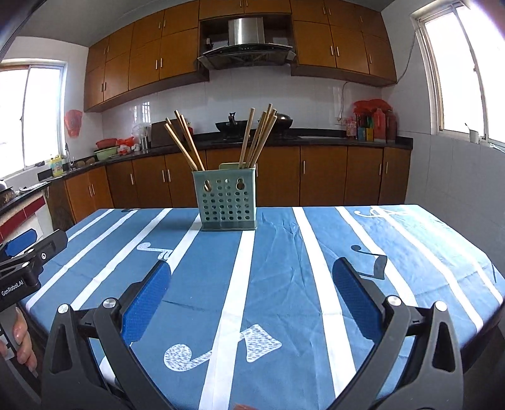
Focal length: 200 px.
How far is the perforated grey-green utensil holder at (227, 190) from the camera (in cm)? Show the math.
Physical size ~ 12.5 cm
Opposite edges: (197, 197), (255, 196)
Size in the image = sqrt((255 - 197)**2 + (197 - 196)**2) = 58 px
Distance from the camera = focal length * physical size / size in the image = 200 * 12.5 / 58 = 43.1 cm
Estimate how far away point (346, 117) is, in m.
1.810
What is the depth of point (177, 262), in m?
0.326
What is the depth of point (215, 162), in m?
1.510
